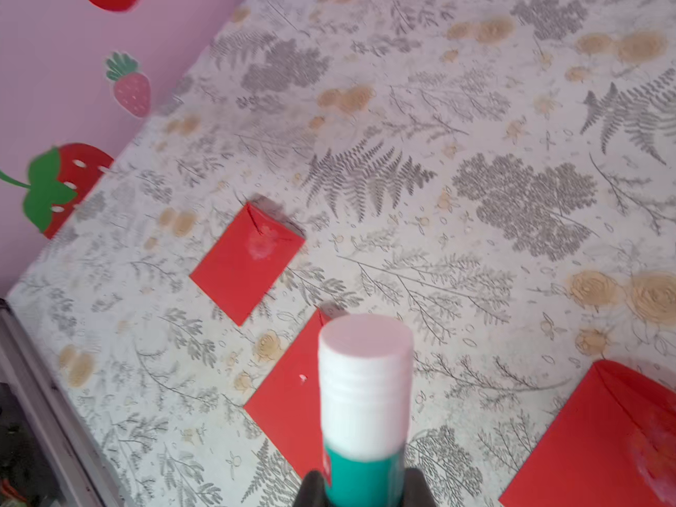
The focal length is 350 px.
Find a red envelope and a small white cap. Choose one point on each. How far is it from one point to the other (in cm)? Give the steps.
Red envelope: pixel (645, 495), depth ≈ 21.3 cm
Small white cap: pixel (365, 344), depth ≈ 7.2 cm
Offset across the image ≈ 20.3 cm
Depth offset = 21.3 − 7.2 = 14.1 cm
Straight-line distance = √(offset across the image² + depth offset²) = √(20.3² + 14.1²) = 24.7 cm
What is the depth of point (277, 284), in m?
0.371
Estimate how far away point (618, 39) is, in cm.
34.6
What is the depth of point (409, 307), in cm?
31.2
